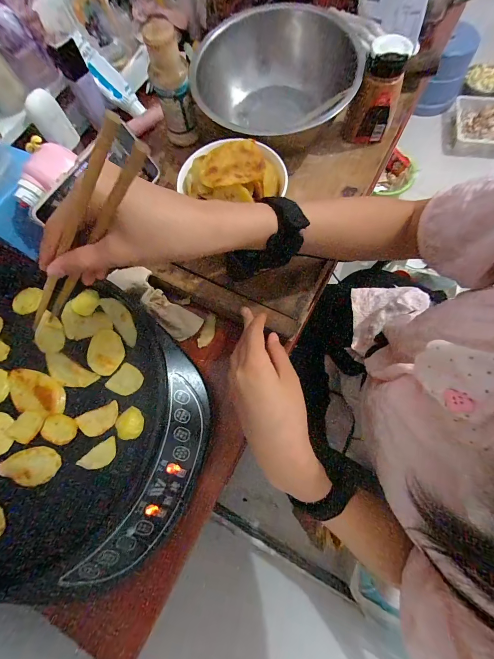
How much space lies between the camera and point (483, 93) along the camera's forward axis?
1.401 metres

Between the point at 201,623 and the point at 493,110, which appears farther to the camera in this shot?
the point at 493,110

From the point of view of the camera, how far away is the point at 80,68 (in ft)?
1.387

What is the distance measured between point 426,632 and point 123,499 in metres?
0.274

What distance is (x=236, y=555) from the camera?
75.7 cm

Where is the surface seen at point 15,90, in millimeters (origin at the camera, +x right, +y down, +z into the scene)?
(-323, -335, 398)

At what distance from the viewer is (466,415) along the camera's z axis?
0.611 feet

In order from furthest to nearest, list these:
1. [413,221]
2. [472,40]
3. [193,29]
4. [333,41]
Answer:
[472,40] > [193,29] > [333,41] > [413,221]

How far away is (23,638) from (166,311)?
39.9cm

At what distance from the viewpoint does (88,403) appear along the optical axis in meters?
0.312

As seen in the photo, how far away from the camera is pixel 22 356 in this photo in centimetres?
33.1

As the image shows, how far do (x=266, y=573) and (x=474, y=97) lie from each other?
2158mm

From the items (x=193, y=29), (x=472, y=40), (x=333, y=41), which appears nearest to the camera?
(x=333, y=41)

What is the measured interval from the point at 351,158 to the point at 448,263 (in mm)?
242

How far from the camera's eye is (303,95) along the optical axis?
45.1 centimetres

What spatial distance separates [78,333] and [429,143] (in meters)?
1.823

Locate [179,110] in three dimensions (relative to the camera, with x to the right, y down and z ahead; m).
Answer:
(-0.092, -0.297, 0.386)

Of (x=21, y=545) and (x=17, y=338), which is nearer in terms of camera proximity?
(x=21, y=545)

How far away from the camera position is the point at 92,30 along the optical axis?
0.488 meters

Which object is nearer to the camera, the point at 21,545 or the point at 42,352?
the point at 21,545

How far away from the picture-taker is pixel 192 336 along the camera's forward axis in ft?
1.219

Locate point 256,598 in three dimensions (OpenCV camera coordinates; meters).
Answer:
(0.022, 0.600, 0.636)

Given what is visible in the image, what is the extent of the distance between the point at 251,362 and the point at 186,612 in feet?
1.693
